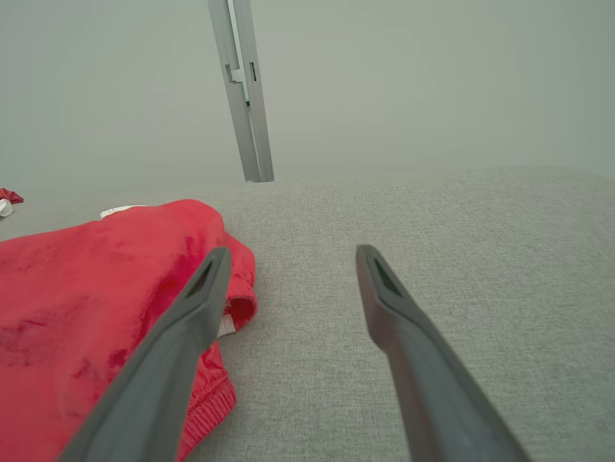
- distance camera the spot at pixel (589, 136)
A rough figure will do.
- ~0.70m
- How far do you reckon the spot at pixel (434, 124) is from the spot at pixel (405, 141)? A rough figure will do.
- ~0.06m
- In terms of depth, which comes first from the camera: the spot at pixel (464, 312) or the spot at pixel (396, 163)?
- the spot at pixel (464, 312)
- need distance the spot at pixel (427, 20) to the spot at pixel (396, 163)
A rough figure will do.
- ~0.28m
